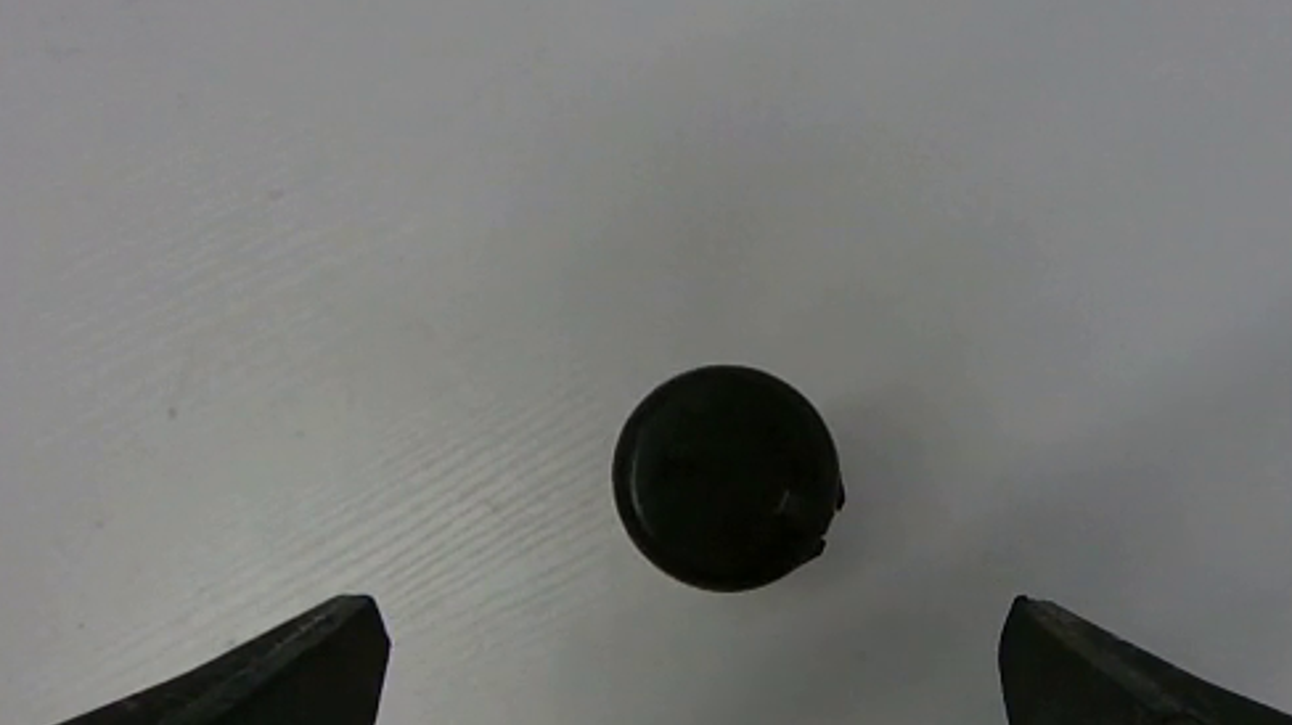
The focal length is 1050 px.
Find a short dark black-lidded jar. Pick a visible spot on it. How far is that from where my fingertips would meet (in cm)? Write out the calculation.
Where the fingertips would meet: at (687, 623), depth ~ 14.9 cm
Short dark black-lidded jar: at (729, 482), depth ~ 18.4 cm
Forward = object depth - fingertip depth = 18.4 - 14.9 = 3.5 cm
Right of the fingertips ~ 0.7 cm
Down from the fingertips ~ -2.0 cm
Distance = sqrt(forward**2 + right**2 + down**2) = sqrt(3.5**2 + 0.7**2 + (-2.0)**2) = 4.1 cm
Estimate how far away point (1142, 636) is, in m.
0.29
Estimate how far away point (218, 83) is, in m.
0.29
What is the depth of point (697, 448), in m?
0.18
